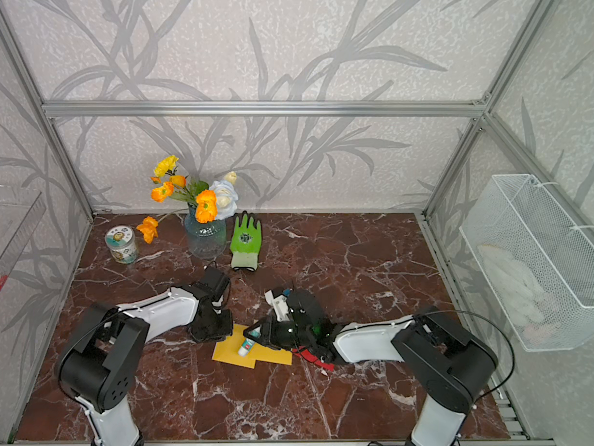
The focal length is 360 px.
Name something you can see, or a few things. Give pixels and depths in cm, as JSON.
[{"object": "orange yellow artificial flowers", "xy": [217, 200], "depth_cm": 79.8}, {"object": "blue glass vase", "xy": [206, 241], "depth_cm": 111.2}, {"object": "white cloth in basket", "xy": [521, 295], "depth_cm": 77.0}, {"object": "small printed tin can", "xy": [122, 244], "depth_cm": 105.0}, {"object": "green work glove", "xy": [245, 244], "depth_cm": 113.7}, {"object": "white wire mesh basket", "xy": [551, 296], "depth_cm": 76.8}]
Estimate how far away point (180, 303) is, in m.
0.637
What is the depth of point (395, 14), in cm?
81.4
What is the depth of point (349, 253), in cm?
112.1
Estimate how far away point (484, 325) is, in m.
1.006
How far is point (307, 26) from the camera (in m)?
0.832
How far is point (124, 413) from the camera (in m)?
0.590
